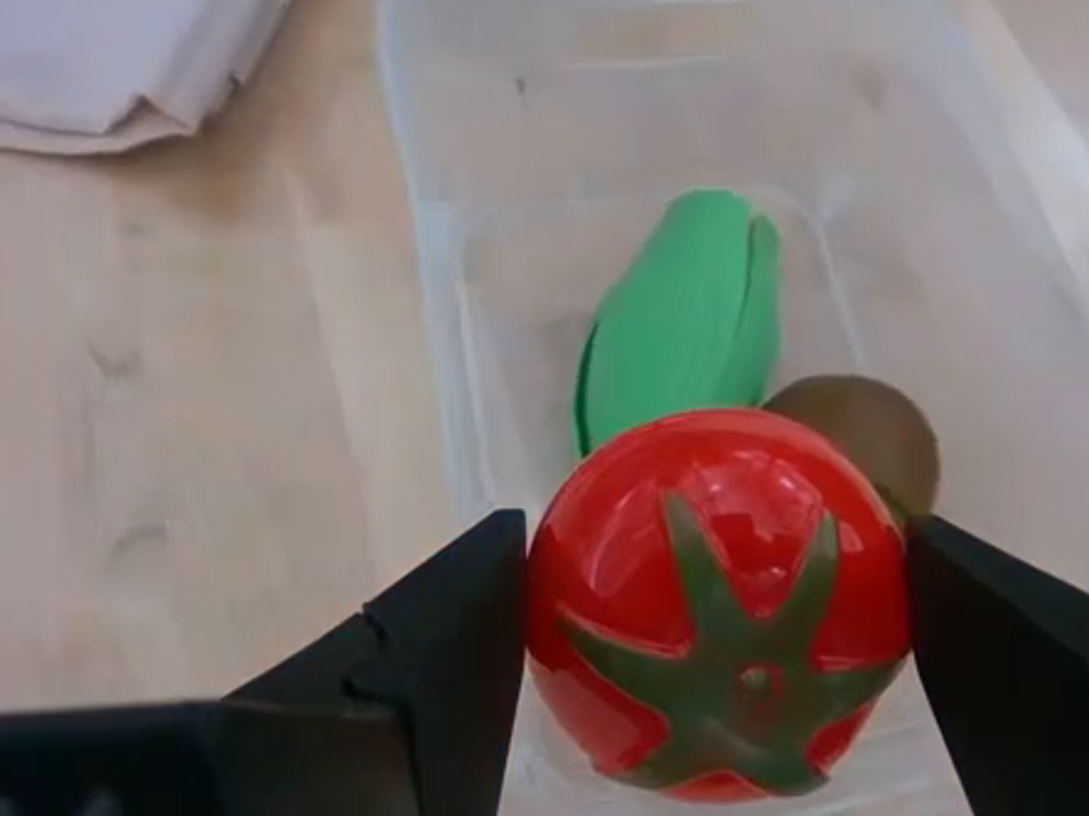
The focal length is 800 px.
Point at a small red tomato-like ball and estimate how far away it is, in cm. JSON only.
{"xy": [716, 556], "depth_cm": 9.3}
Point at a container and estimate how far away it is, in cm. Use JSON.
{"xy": [601, 89], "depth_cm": 27.9}
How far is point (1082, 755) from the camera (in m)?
0.068
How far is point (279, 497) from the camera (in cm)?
21.0
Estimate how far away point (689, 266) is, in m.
0.198
